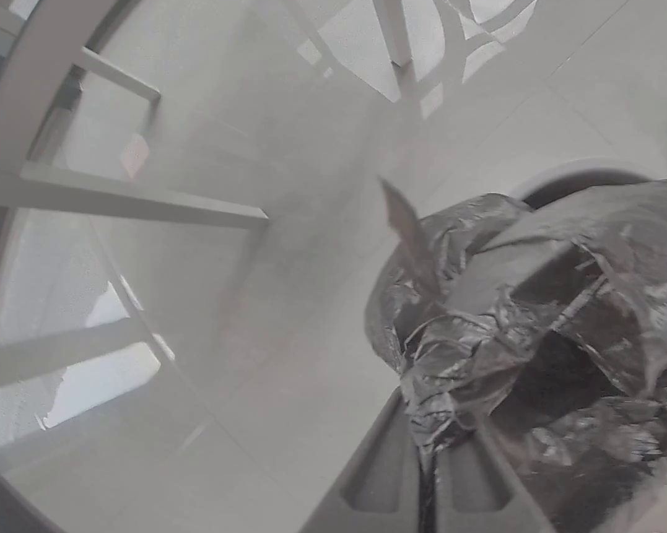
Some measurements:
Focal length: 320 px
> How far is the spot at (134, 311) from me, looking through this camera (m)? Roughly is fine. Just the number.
0.62
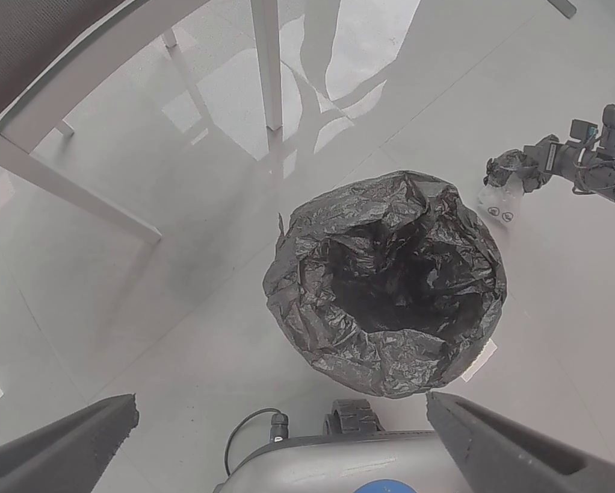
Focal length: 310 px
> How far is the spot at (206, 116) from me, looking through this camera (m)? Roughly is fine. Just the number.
0.61
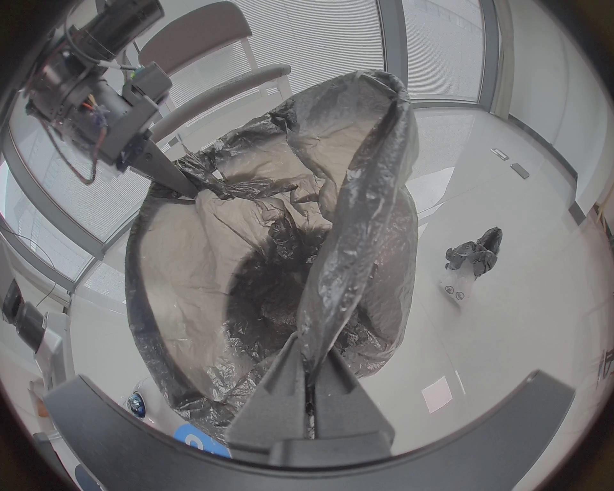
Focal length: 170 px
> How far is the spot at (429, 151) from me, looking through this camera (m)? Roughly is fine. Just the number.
0.65
